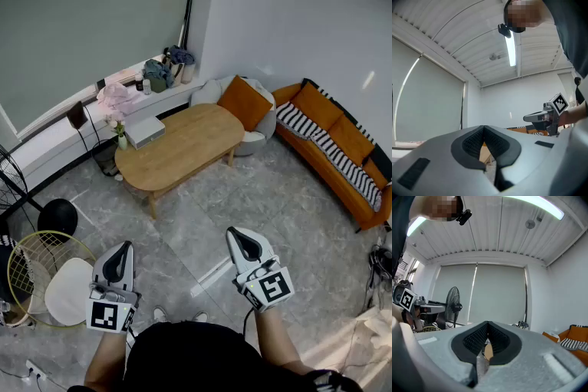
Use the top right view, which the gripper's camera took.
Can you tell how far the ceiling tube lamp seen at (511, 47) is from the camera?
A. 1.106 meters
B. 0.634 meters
A
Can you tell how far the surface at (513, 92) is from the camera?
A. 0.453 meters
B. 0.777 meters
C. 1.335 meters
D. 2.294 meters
D
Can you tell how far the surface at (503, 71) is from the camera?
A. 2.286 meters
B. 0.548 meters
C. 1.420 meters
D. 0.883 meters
A
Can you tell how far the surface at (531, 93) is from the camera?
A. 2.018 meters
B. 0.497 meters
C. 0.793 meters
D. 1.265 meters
A
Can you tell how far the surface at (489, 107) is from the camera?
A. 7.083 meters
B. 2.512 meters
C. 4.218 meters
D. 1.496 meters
B
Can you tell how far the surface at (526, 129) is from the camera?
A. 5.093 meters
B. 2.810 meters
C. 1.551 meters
C
